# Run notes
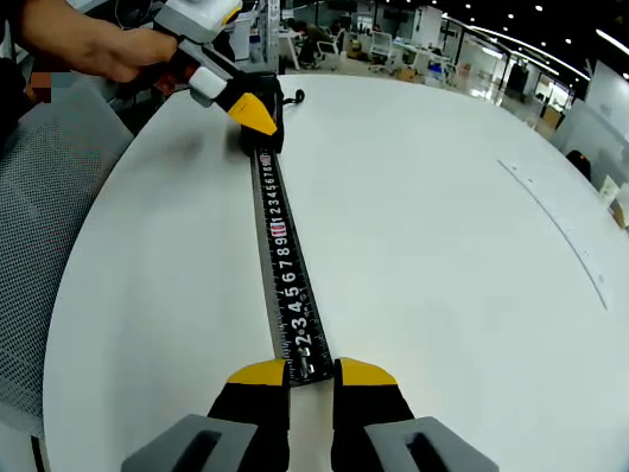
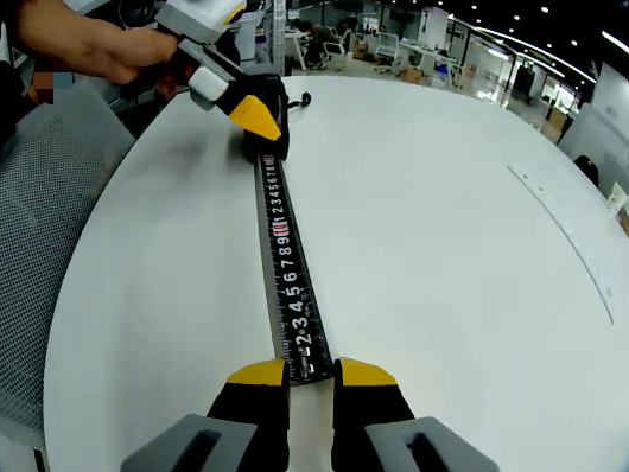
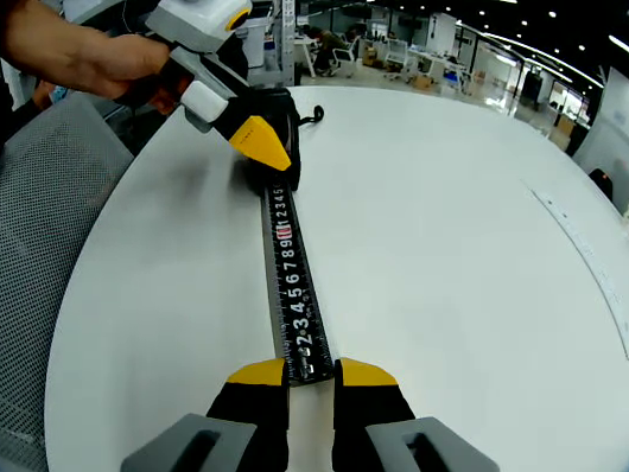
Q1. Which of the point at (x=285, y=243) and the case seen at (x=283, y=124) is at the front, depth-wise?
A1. The point at (x=285, y=243).

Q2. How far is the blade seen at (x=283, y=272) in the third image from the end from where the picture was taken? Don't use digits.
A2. Fifteen centimetres.

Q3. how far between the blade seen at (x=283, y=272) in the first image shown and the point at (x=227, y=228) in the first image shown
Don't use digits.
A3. Seven centimetres.

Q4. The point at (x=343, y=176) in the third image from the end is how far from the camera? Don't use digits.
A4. Twenty-four centimetres.

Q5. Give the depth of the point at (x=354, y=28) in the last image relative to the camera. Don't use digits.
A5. Three hundred sixty-five centimetres.

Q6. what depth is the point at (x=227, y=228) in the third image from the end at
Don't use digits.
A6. Eighteen centimetres.

